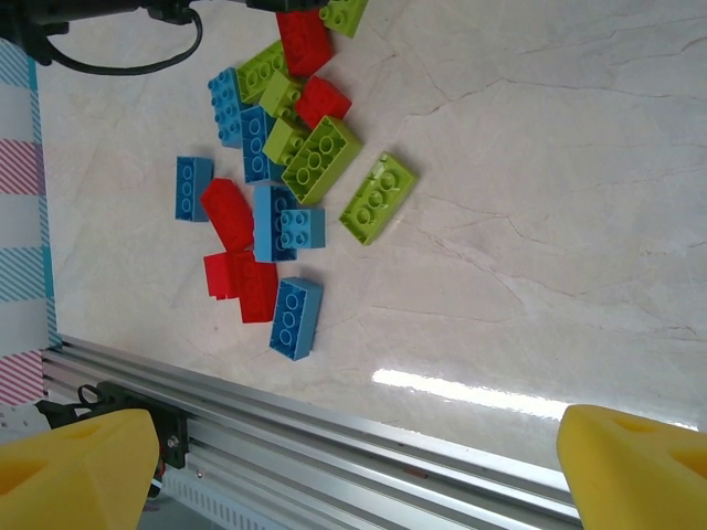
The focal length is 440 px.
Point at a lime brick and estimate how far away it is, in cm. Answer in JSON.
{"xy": [389, 182], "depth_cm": 31.5}
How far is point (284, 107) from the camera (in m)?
0.341
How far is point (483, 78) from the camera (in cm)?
27.7
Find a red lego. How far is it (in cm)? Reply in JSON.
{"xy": [323, 99], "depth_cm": 32.9}
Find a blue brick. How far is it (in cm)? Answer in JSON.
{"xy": [298, 304], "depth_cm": 35.7}
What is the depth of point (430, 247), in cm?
30.8
